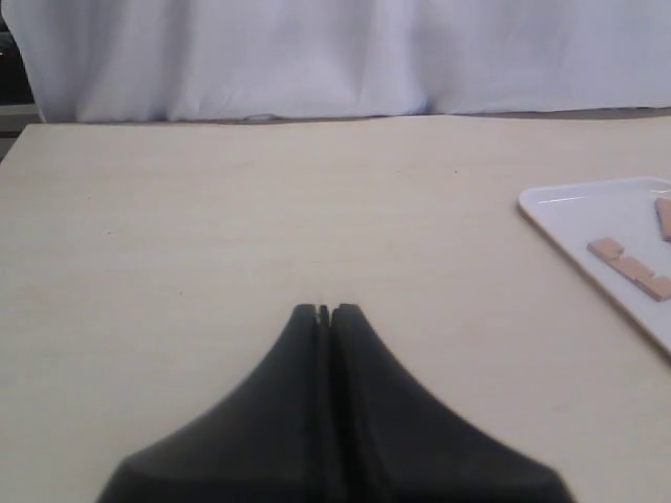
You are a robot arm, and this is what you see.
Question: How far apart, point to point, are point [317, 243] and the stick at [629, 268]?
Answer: 26.1 cm

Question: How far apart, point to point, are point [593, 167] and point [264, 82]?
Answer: 39.6 cm

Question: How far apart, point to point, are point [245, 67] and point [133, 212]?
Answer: 23.8 cm

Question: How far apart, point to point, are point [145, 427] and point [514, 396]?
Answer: 22.2 cm

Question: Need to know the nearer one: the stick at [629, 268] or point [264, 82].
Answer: The stick at [629, 268]

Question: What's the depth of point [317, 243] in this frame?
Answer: 44.8 cm

